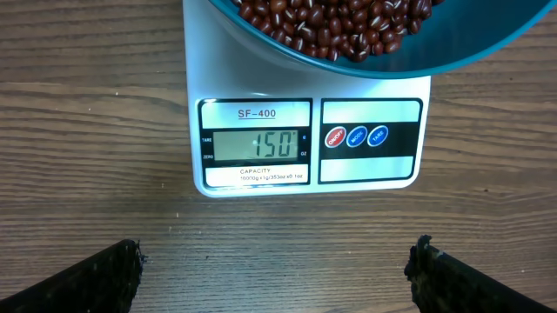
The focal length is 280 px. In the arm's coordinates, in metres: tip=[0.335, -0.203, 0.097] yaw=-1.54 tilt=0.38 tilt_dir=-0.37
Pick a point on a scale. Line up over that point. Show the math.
Scale: at (316, 130)
Going straight down, the gripper lands at: (257, 194)
Gap right in the image ≈ 0.036 m
Gap up in the image ≈ 0.041 m
Image right, in the arm's axes = (cos(yaw), sin(yaw)) = (cos(-1.54), sin(-1.54)) = (0.031, -1.000)
Image up, in the arm's axes = (-sin(yaw), cos(yaw)) = (1.000, 0.031)
Move = gap right × image right + gap up × image up = 0.036 × (0.031, -1.000) + 0.041 × (1.000, 0.031) = (0.042, -0.035) m
Target = tip + move = (0.335, -0.203) + (0.042, -0.035) = (0.377, -0.238) m
Distance to move = √(0.042² + (-0.035)²) = 0.055 m
Lined up before the move (within 0.02 m)? 0.055 ≥ 0.02, so no
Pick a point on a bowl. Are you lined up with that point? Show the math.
Bowl: at (473, 26)
Going straight down, the gripper lands at: (257, 194)
Gap right in the image ≈ 0.086 m
Gap up in the image ≈ 0.086 m
Image right, in the arm's axes = (cos(yaw), sin(yaw)) = (cos(-1.54), sin(-1.54)) = (0.031, -1.000)
Image up, in the arm's axes = (-sin(yaw), cos(yaw)) = (1.000, 0.031)
Move = gap right × image right + gap up × image up = 0.086 × (0.031, -1.000) + 0.086 × (1.000, 0.031) = (0.089, -0.083) m
Target = tip + move = (0.335, -0.203) + (0.089, -0.083) = (0.424, -0.286) m
Distance to move = √(0.089² + (-0.083)²) = 0.122 m
Lined up (within 0.02 m)? 0.122 ≥ 0.02, so no
